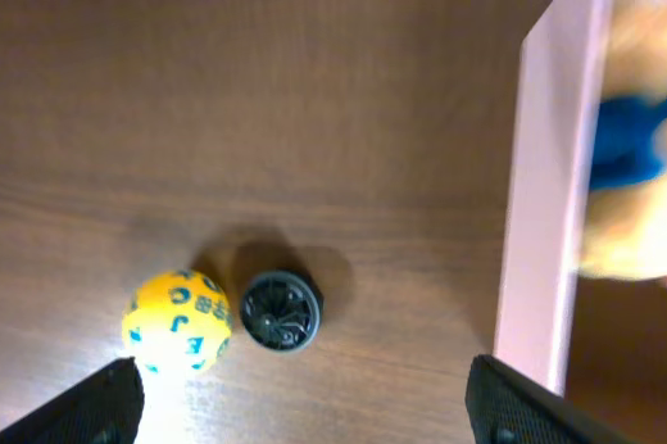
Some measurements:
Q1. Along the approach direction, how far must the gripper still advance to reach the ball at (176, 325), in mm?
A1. 117 mm

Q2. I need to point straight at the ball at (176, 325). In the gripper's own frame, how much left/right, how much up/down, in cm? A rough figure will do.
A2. left 7 cm, down 8 cm

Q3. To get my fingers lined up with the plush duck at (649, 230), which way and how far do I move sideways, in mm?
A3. right 134 mm

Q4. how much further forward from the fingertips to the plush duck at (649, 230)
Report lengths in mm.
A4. 74 mm

